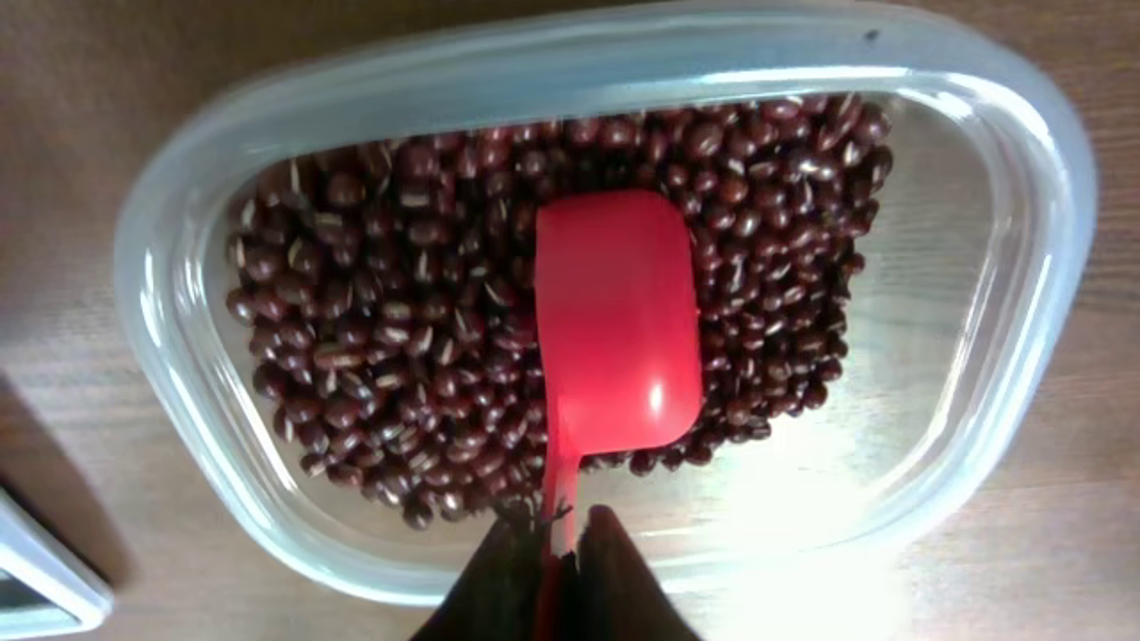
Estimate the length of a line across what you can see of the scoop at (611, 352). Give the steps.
True size ≈ 3.0 cm
Edges: (543, 356), (698, 349)
Apparent size = √((698 − 543)² + (356 − 349)²) = 155 px
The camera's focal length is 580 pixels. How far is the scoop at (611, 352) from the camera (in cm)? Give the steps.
Depth = focal length × true size ÷ apparent size = 580 × 3.0 ÷ 155 = 11.2 cm
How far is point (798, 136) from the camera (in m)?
0.11
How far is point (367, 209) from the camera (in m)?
0.11
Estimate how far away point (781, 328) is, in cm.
13.5
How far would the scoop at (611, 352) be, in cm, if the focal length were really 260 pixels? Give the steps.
Depth = focal length × true size ÷ apparent size = 260 × 3.0 ÷ 155 = 5.0 cm
